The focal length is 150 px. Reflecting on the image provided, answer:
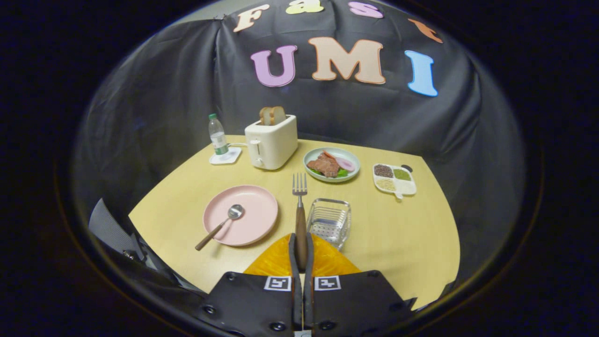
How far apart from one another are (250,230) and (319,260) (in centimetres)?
29.4

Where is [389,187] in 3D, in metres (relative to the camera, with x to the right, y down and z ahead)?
(0.273, 0.047, 0.424)

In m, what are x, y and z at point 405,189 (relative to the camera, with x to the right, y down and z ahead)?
(0.332, 0.053, 0.411)

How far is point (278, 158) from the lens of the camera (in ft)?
1.69

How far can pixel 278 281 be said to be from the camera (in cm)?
6.1

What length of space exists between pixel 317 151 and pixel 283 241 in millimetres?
513

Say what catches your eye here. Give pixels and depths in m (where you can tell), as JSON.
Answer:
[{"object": "pink plate", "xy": [252, 220], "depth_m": 0.362}, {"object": "small water bottle", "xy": [218, 135]}, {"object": "white toaster", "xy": [271, 141], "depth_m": 0.464}, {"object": "fork", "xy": [300, 206]}, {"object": "worktop", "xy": [403, 224], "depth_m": 0.324}, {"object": "wire cutlery holder", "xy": [330, 221]}]

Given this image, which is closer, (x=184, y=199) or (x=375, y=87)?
(x=184, y=199)

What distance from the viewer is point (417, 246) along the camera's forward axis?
25.9 cm

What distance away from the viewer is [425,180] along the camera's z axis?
45.7 centimetres

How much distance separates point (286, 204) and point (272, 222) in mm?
81

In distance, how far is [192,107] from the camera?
2.187ft

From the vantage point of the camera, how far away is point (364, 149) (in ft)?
2.18

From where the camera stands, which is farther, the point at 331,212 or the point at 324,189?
the point at 324,189

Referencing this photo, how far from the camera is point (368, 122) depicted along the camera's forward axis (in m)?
0.65

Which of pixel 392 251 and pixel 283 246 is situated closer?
pixel 283 246

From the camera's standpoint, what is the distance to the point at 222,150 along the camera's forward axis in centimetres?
57.9

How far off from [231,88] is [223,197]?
780 mm
